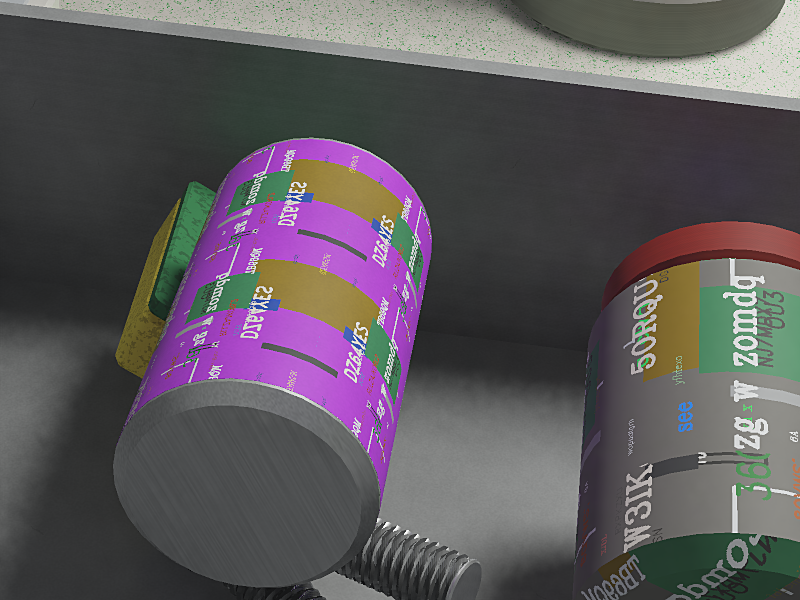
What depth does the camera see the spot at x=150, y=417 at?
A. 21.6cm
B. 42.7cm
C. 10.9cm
B. 42.7cm
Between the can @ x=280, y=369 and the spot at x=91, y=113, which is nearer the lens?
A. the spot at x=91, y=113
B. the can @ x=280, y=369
B. the can @ x=280, y=369
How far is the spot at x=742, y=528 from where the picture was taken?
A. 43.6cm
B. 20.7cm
A. 43.6cm
